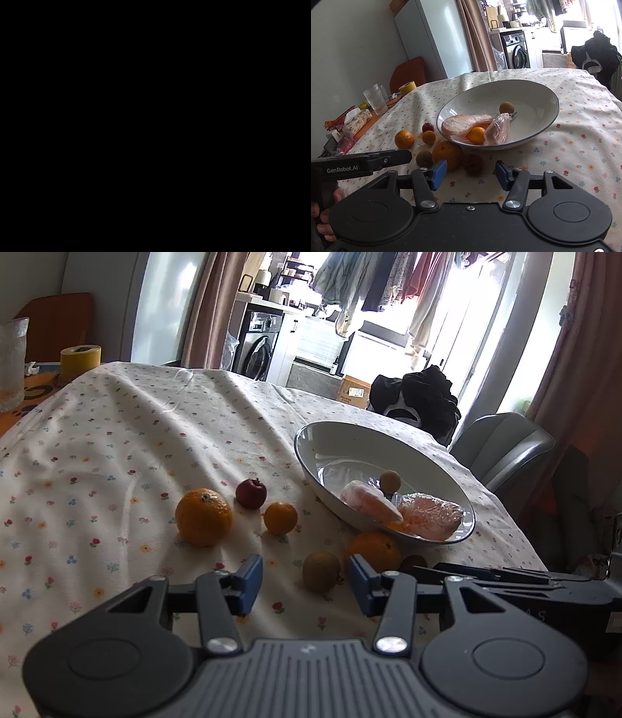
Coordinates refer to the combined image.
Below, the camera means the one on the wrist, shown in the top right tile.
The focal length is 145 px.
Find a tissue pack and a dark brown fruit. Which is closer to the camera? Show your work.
Tissue pack: at (357, 120), depth ~ 46.9 cm
Dark brown fruit: at (473, 164), depth ~ 17.1 cm
Compare the depths: 17.1 < 46.9
Answer: dark brown fruit
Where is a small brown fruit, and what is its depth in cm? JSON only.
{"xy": [506, 108], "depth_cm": 24.2}
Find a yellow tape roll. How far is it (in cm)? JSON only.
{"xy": [407, 88], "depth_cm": 58.8}
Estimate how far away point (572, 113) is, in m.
0.206
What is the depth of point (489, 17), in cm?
132.1
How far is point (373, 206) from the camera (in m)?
0.046
